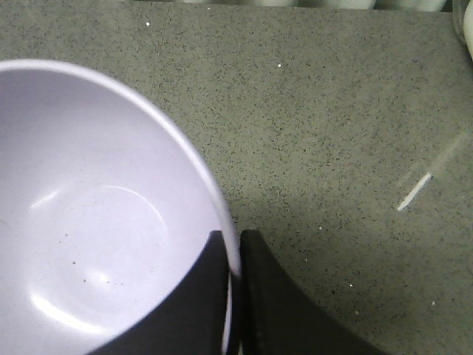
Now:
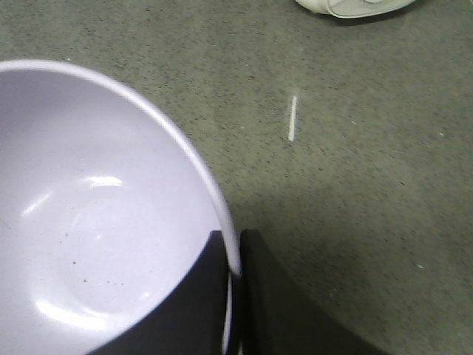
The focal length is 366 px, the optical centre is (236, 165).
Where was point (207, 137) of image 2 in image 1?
[380, 236]
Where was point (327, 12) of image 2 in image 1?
out of view
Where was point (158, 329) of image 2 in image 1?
on the gripper
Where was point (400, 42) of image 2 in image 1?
out of view
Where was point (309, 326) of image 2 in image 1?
on the gripper
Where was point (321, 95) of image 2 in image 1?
out of view
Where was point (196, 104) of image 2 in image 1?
[369, 189]
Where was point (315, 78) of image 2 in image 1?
out of view
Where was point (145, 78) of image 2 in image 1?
[308, 140]
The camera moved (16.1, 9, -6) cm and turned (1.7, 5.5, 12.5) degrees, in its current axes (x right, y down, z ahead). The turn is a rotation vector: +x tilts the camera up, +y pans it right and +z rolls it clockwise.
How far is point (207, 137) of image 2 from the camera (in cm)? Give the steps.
Match in image 1: (380, 236)
Lens distortion: small
Corrected for the turn = (380, 236) rotated by (-1.7, -5.5, -12.5) degrees = (354, 216)
Shift in x = 354 - 207 = 147 px
Pixels from centre = 354 - 236 = 118 px
Depth = (focal length * move right - pixels from centre * move ahead) / shift = (366 * 16.1 - 118 * (-6)) / 147 = (5892.6 - (-708)) / 147 = 6600.6 / 147 = 44.9 cm
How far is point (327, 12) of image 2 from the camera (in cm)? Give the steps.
Match in image 1: out of view, so can't triangulate
Estimated depth: about 49.2 cm
